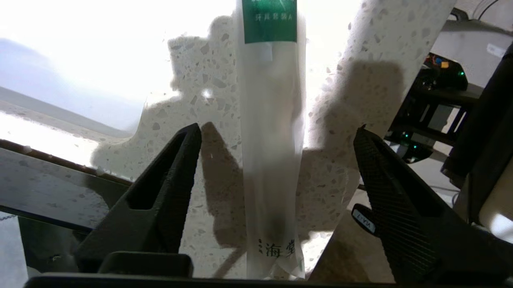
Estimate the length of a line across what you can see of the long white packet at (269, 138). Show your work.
Real span ≈ 3.1 cm
Edges: (242, 140), (303, 137)
Apparent span = √((303 - 242)² + (140 - 137)²) = 61 px
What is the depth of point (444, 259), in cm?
6.8
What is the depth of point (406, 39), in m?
0.13
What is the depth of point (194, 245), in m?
0.16
